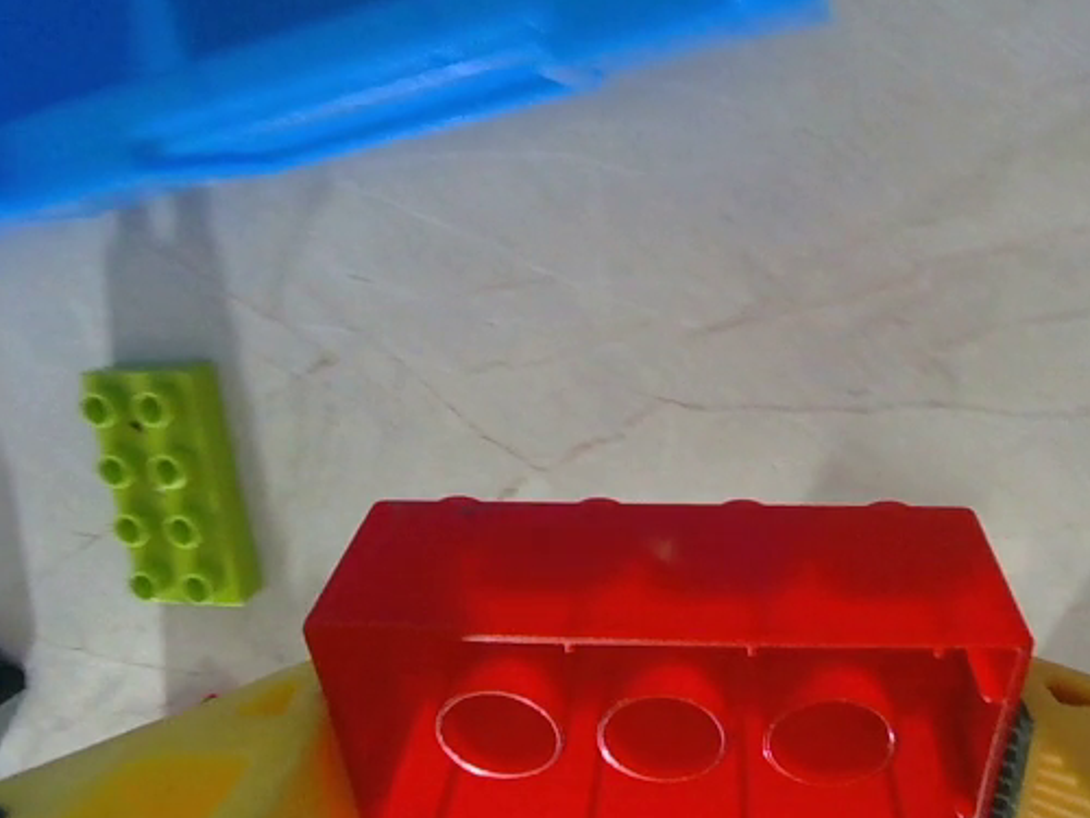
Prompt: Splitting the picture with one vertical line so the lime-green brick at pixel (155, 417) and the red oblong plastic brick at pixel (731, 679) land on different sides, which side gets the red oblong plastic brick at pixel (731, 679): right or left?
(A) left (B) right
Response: B

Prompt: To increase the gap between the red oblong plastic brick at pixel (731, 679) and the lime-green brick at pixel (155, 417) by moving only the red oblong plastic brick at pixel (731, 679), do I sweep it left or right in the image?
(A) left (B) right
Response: B

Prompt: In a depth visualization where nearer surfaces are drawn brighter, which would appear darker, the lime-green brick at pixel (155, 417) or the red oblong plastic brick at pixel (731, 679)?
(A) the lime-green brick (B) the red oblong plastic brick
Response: A

